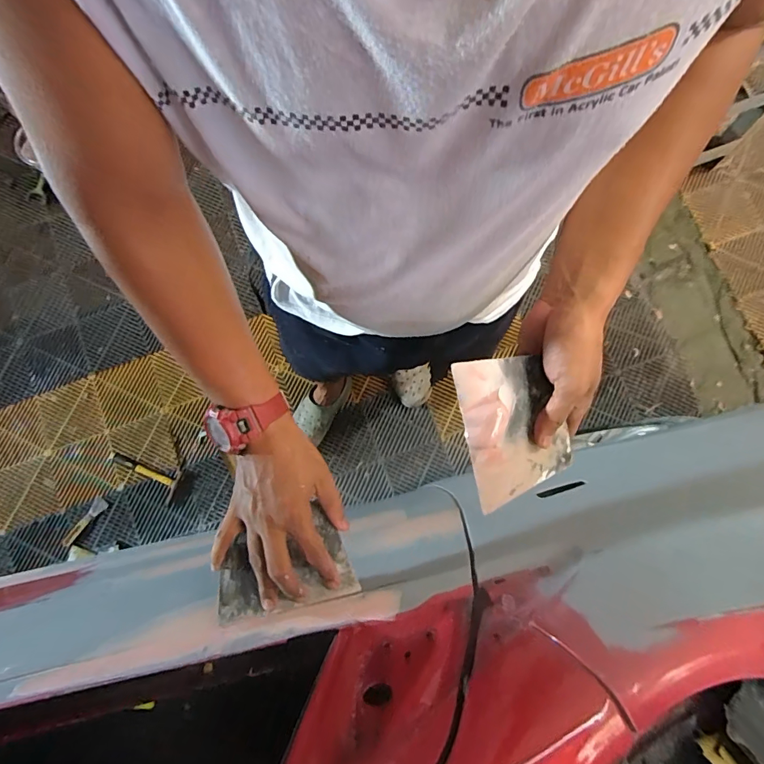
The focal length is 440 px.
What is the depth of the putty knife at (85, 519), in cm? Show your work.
Edge pixels: (105, 499), (62, 545)
True span parallel to the image plane ≈ 19.9 cm
Apparent span = √((105 − 62)² + (545 − 499)²) = 63 px
Depth = focal length × true span ÷ apparent span = 440 × 19.9 ÷ 63 = 139.0 cm
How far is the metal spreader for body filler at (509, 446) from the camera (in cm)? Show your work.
Edge pixels: (458, 362), (492, 512)
True span parallel to the image plane ≈ 14.2 cm
Apparent span = √((492 − 458)² + (512 − 362)²) = 154 px
Depth = focal length × true span ÷ apparent span = 440 × 14.2 ÷ 154 = 40.6 cm
